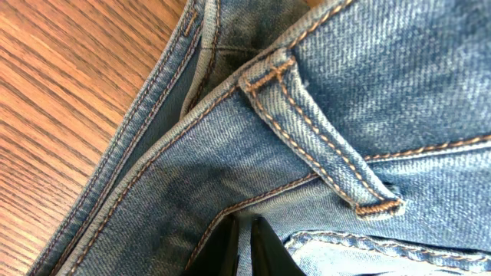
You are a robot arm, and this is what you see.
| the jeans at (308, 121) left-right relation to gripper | right |
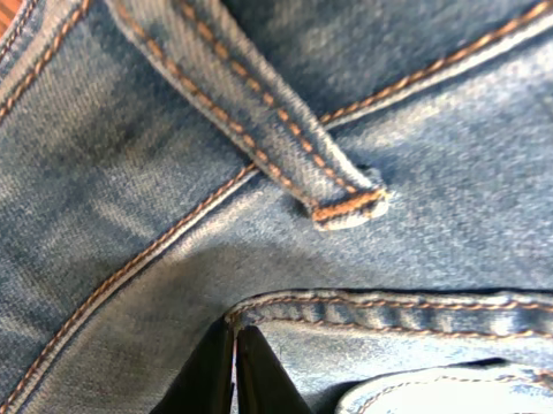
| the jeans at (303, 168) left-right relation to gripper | right |
